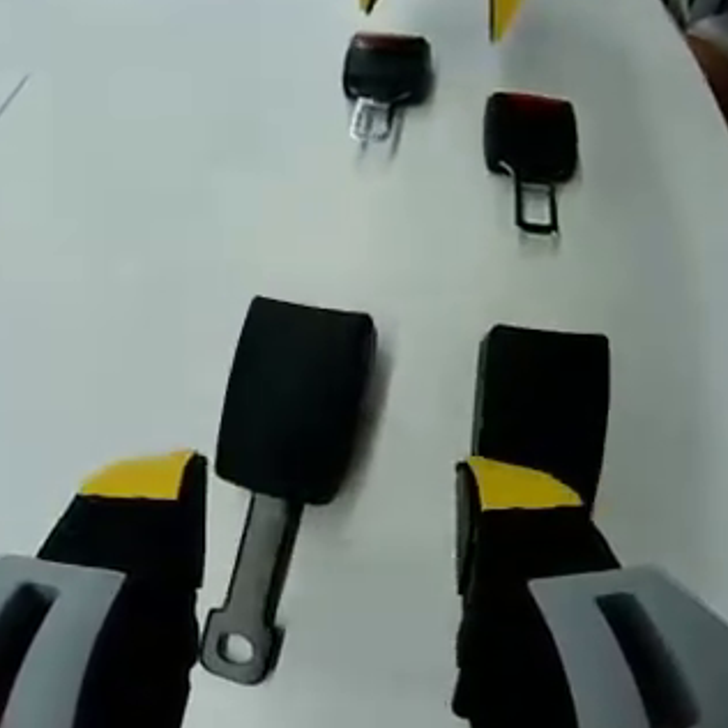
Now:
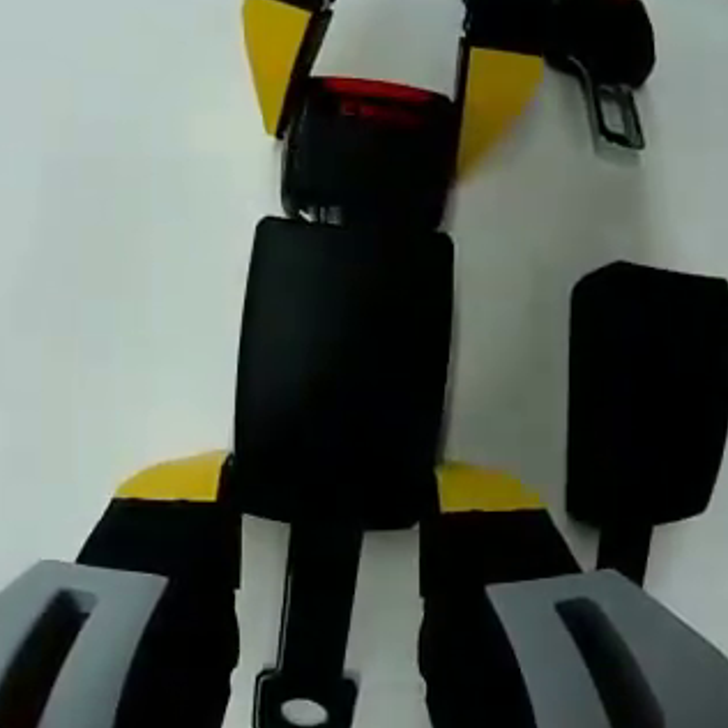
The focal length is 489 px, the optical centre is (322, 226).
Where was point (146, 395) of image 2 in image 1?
[176, 408]
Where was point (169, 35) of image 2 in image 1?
[205, 158]
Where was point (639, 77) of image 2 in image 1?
[563, 173]
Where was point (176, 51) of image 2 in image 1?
[209, 171]
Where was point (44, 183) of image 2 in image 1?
[114, 264]
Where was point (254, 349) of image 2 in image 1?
[236, 371]
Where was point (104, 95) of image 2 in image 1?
[158, 202]
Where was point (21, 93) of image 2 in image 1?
[97, 196]
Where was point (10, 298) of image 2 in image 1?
[87, 341]
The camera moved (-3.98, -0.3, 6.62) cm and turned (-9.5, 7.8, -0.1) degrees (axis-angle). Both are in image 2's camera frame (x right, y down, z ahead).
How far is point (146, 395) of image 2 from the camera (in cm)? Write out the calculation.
Match in image 1: (176, 408)
Lens distortion: too large to triangulate
Estimated depth ≈ 13.4 cm
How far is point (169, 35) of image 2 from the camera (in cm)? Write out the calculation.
Match in image 1: (205, 158)
Lens distortion: too large to triangulate
Estimated depth ≈ 19.2 cm
